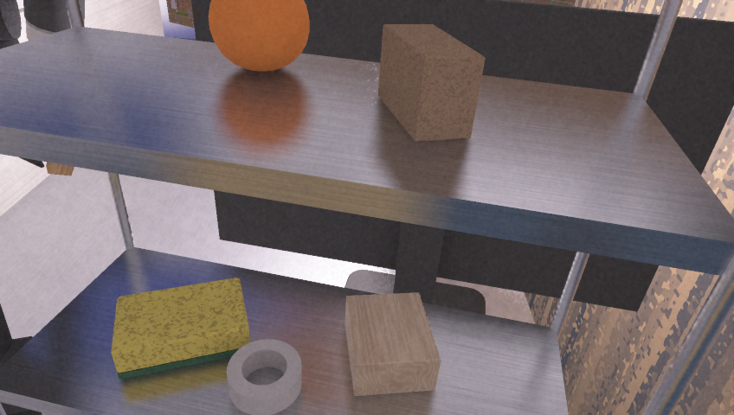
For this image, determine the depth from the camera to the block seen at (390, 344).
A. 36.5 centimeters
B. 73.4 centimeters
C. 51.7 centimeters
A.
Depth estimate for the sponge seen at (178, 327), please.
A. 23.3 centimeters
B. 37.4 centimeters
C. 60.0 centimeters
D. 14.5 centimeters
B.
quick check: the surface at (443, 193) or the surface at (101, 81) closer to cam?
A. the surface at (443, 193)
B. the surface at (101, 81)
A.
